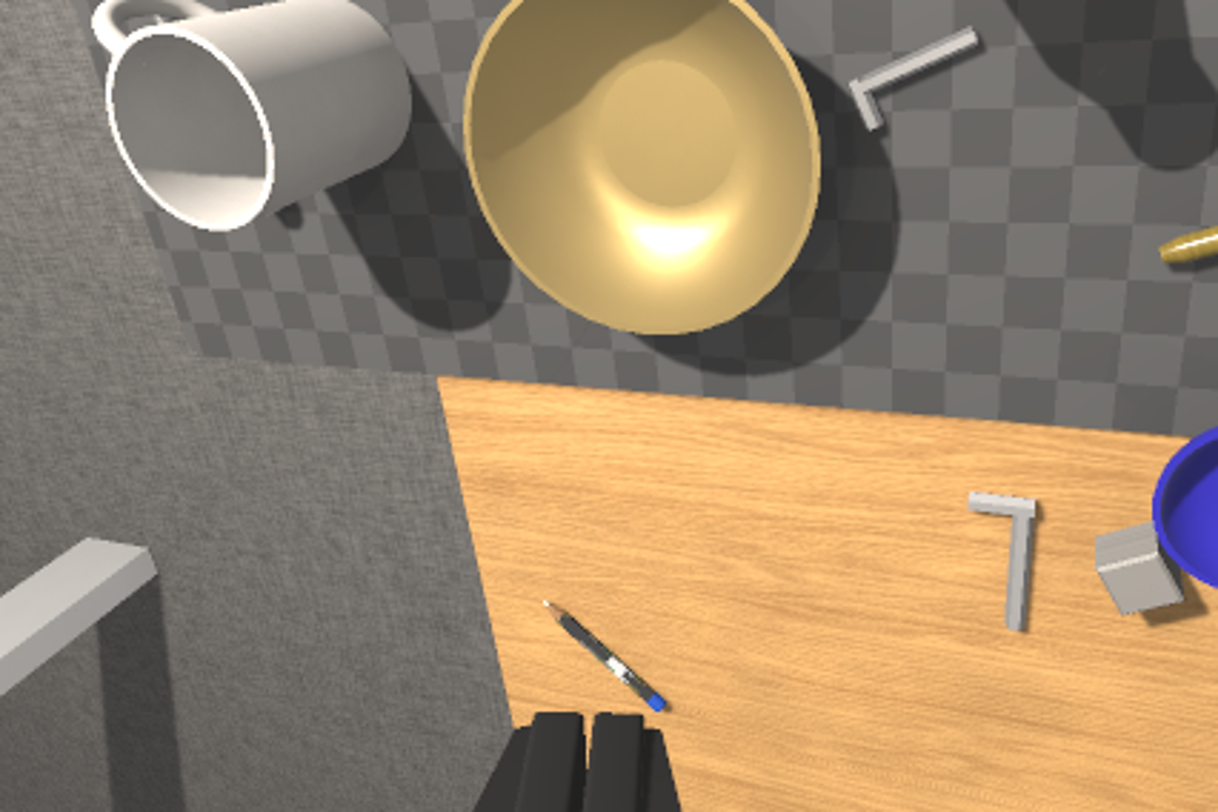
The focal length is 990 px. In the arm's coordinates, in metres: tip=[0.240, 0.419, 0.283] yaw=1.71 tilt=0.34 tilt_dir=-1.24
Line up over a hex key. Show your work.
Hex key: pixel (904, 70)
Going straight down, the gripper lands at: (935, 114)
Error right in the picture ≈ -0.013 m
Error up in the picture ≈ 0.017 m
Picture right, in the arm's axes = (cos(yaw), sin(yaw)) = (cos(1.71), sin(1.71)) = (-0.139, 0.990)
Picture up, in the arm's axes = (-sin(yaw), cos(yaw)) = (-0.990, -0.139)
Move = error right × picture right + error up × picture up = -0.013 × (-0.139, 0.990) + 0.017 × (-0.990, -0.139) = (-0.015, -0.015) m
Target = tip + move = (0.240, 0.419) + (-0.015, -0.015) = (0.225, 0.404) m
Length of the move = √((-0.015)² + (-0.015)²) = 0.021 m
Lined up before moving (within 0.02 m)? 0.021 ≥ 0.02, so no
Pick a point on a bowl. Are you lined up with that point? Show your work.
Bowl: pixel (641, 144)
Going straight down, the gripper lands at: (935, 114)
Error right in the picture ≈ -0.120 m
Error up in the picture ≈ -0.022 m
Picture right, in the arm's axes = (cos(yaw), sin(yaw)) = (cos(1.71), sin(1.71)) = (-0.139, 0.990)
Picture up, in the arm's axes = (-sin(yaw), cos(yaw)) = (-0.990, -0.139)
Move = error right × picture right + error up × picture up = -0.120 × (-0.139, 0.990) + (-0.022) × (-0.990, -0.139) = (0.038, -0.116) m
Target = tip + move = (0.240, 0.419) + (0.038, -0.116) = (0.278, 0.303) m
Length of the move = √(0.038² + (-0.116)²) = 0.122 m
Lined up (within 0.02 m)? 0.122 ≥ 0.02, so no
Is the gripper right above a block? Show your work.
Block: pixel (1136, 570)
Going straight down, the gripper lands at: (935, 114)
Error right in the picture ≈ 0.106 m
Error up in the picture ≈ -0.173 m
Picture right, in the arm's axes = (cos(yaw), sin(yaw)) = (cos(1.71), sin(1.71)) = (-0.139, 0.990)
Picture up, in the arm's axes = (-sin(yaw), cos(yaw)) = (-0.990, -0.139)
Move = error right × picture right + error up × picture up = 0.106 × (-0.139, 0.990) + (-0.173) × (-0.990, -0.139) = (0.157, 0.129) m
Target = tip + move = (0.240, 0.419) + (0.157, 0.129) = (0.397, 0.548) m
Length of the move = √(0.157² + 0.129²) = 0.203 m
Lined up (within 0.02 m)? 0.203 ≥ 0.02, so no
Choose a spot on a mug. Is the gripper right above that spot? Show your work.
Mug: pixel (207, 124)
Going straight down, the gripper lands at: (935, 114)
Error right in the picture ≈ -0.314 m
Error up in the picture ≈ -0.020 m
Picture right, in the arm's axes = (cos(yaw), sin(yaw)) = (cos(1.71), sin(1.71)) = (-0.139, 0.990)
Picture up, in the arm's axes = (-sin(yaw), cos(yaw)) = (-0.990, -0.139)
Move = error right × picture right + error up × picture up = -0.314 × (-0.139, 0.990) + (-0.020) × (-0.990, -0.139) = (0.063, -0.308) m
Target = tip + move = (0.240, 0.419) + (0.063, -0.308) = (0.303, 0.111) m
Length of the move = √(0.063² + (-0.308)²) = 0.314 m
Lined up (within 0.02 m)? 0.314 ≥ 0.02, so no
